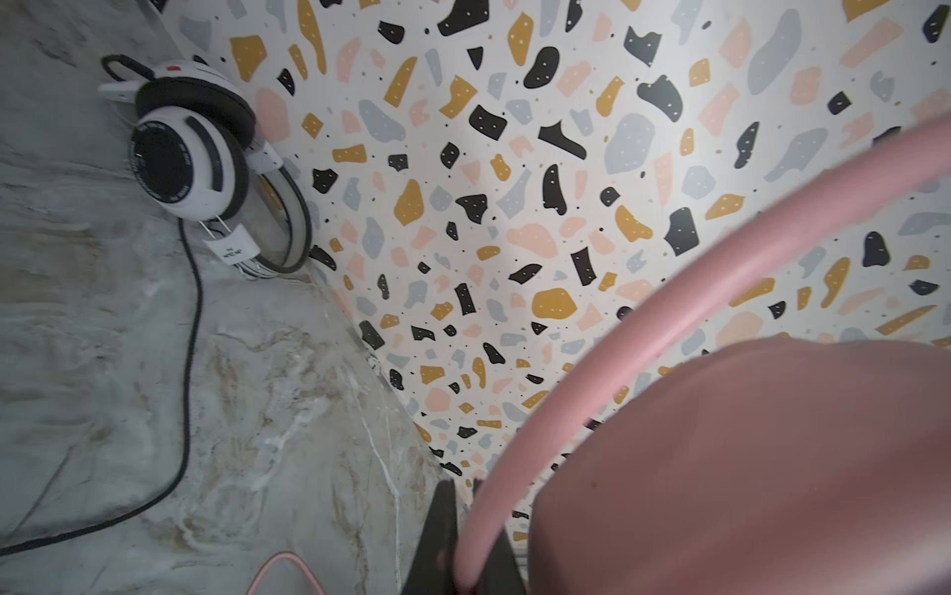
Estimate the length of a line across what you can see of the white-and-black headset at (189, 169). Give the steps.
Real span ≈ 12.2 cm
Opposite edges: (148, 194), (254, 131)
Apparent span = √((254 - 148)² + (194 - 131)²) = 123 px
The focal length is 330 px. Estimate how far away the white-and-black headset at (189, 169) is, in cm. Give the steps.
Distance from the camera = focal length × real span / apparent span = 330 × 12.2 / 123 = 32.7 cm
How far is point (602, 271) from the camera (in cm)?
47.3
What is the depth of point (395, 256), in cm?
52.1
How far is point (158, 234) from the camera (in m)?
0.342
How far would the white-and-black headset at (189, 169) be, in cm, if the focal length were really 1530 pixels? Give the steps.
Distance from the camera = focal length × real span / apparent span = 1530 × 12.2 / 123 = 151.8 cm
